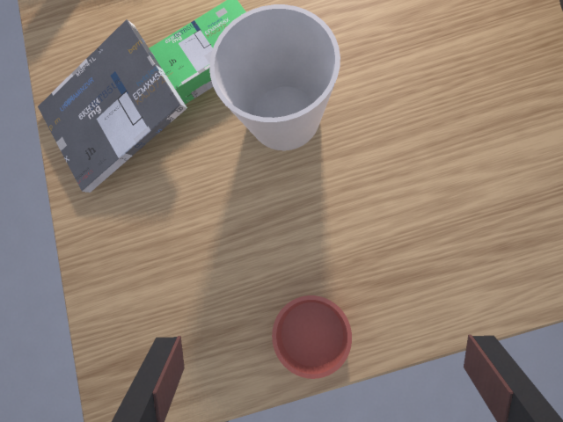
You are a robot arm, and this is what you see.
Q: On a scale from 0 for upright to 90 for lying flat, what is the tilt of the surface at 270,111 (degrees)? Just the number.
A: 90
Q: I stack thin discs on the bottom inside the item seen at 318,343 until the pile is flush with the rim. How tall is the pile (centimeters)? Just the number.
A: 1.6
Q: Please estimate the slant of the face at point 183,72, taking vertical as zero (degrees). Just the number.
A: 90
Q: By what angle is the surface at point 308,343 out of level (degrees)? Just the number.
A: 0
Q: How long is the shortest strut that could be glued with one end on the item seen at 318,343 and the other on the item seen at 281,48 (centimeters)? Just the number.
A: 10.8
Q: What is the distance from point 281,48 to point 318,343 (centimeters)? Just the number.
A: 20.9
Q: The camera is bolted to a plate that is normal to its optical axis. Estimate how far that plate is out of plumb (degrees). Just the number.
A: 76
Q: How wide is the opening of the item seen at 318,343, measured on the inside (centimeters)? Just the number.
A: 4.7
